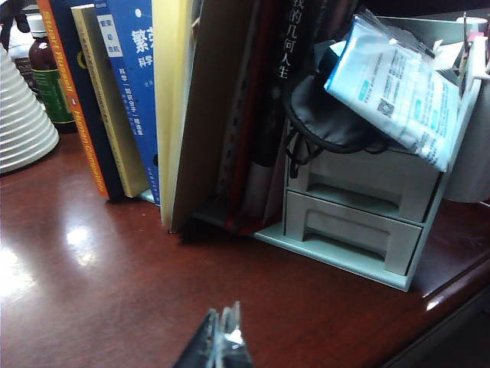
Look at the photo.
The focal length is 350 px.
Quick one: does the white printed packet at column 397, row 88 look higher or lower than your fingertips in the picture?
higher
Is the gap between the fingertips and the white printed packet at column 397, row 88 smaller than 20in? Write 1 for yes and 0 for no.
1
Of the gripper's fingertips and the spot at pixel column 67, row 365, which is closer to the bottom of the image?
the spot at pixel column 67, row 365
